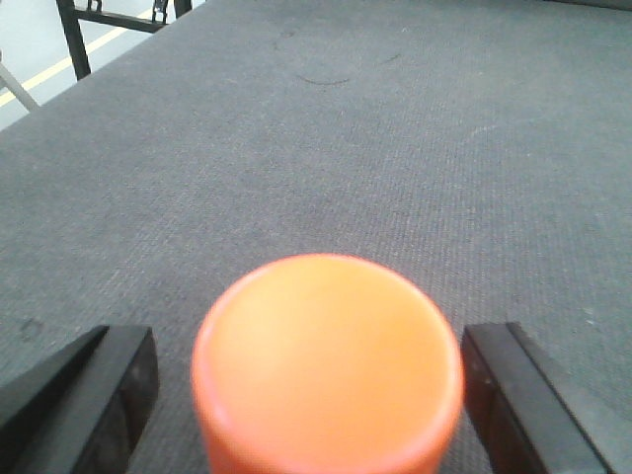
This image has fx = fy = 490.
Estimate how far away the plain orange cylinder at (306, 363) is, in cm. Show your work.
True size ≈ 4.3 cm
Endpoints: (192, 363), (460, 363)
Apparent size = 460 - 192 = 268 px
Depth = focal length · true size / apparent size = 490 · 4.3 / 268 = 7.9 cm
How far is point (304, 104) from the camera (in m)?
0.28
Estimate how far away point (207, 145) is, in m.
0.24
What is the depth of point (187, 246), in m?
0.19
